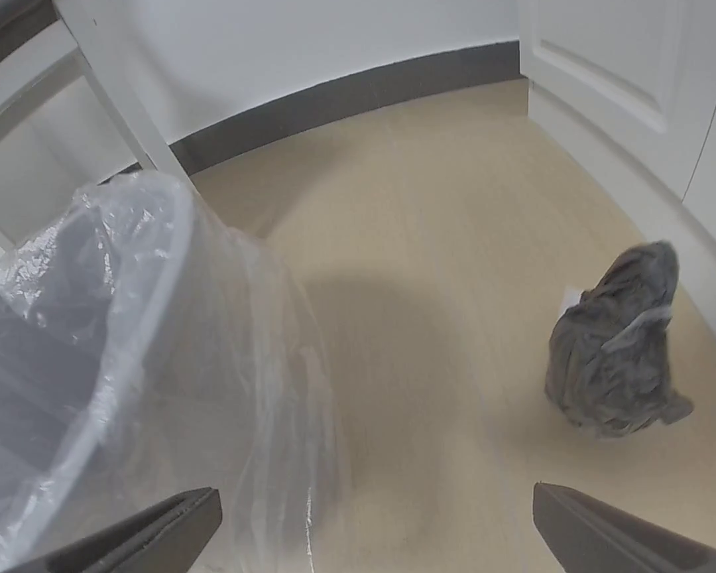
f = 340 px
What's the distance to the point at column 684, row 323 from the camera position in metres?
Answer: 0.268 metres
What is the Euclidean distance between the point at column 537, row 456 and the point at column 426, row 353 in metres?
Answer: 0.141 metres
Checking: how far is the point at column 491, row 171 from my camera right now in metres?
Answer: 0.500 metres
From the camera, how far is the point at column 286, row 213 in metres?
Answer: 0.566 metres
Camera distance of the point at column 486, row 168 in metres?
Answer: 0.508 metres
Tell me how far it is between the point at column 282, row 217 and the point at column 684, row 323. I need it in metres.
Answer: 0.565 metres
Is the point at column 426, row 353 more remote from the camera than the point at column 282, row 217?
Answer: No
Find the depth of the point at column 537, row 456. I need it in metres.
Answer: 0.241 metres
